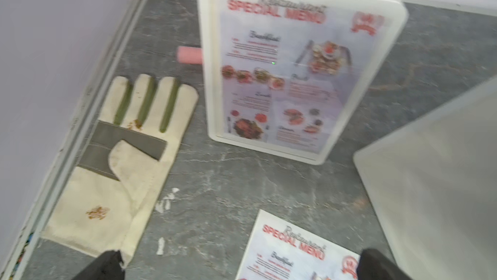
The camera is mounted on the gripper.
> In a per-half count of items, which half's total, right or left, does the empty white holder at (486, 183) add to?
A. left
B. right
B. right
> Is a small rightward camera yaw a good way to centre the empty white holder at (486, 183)?
A. no
B. yes
B. yes
